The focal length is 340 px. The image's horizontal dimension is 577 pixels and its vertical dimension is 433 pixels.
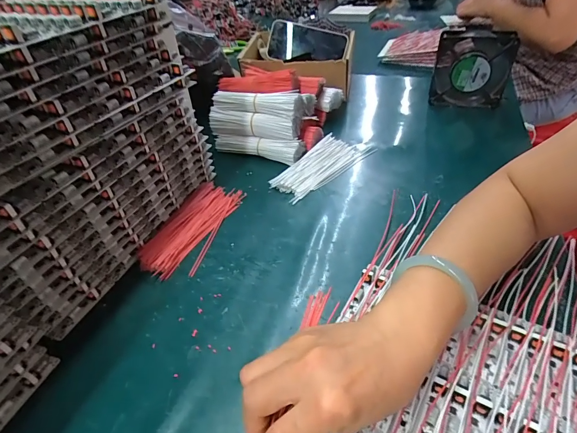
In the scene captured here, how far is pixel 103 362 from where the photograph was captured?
307 millimetres

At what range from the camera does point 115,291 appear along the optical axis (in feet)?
1.208

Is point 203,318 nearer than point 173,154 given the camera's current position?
Yes

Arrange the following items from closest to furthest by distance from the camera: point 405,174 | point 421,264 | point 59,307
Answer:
point 421,264 → point 59,307 → point 405,174

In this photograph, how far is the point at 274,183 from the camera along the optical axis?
0.496m

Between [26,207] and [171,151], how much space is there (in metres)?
0.179

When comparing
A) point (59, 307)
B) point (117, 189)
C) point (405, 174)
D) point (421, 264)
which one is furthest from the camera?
point (405, 174)

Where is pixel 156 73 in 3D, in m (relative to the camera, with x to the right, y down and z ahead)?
(-0.148, -0.160, 0.384)

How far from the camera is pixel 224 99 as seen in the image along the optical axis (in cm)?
55.4

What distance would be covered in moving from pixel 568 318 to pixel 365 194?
249mm

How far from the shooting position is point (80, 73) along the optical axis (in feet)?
1.002

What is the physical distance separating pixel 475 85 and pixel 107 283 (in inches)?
25.54

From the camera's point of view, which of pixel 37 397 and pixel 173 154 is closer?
pixel 37 397

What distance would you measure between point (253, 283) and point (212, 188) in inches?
7.19

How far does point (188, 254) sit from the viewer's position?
40.4cm

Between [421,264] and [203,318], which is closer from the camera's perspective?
[421,264]

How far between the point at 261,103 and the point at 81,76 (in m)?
0.268

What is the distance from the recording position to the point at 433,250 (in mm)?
309

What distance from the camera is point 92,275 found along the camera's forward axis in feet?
1.176

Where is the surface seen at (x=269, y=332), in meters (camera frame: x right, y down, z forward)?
(-0.018, 0.108, 0.320)

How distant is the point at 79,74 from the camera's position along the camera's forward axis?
1.001ft

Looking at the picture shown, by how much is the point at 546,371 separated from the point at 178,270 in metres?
0.352

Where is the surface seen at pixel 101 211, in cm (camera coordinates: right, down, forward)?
(-19.1, -0.5, 35.2)
